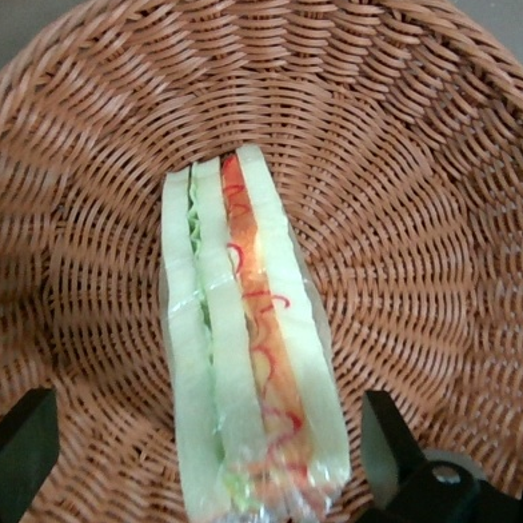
To line the gripper up with the basket at (462, 172), it should move 0.117 metres right and 0.066 metres up.
The fingertips would draw level with the basket at (462, 172) after a forward move of 0.104 metres.
The off-center distance of the sandwich at (242, 332) from the gripper centerline is 0.009 metres right.
To line the gripper up with the sandwich at (242, 332) in its own frame, it must move 0.017 metres up.
The remaining forward travel before the fingers are even with the sandwich at (242, 332) is 0.012 metres.
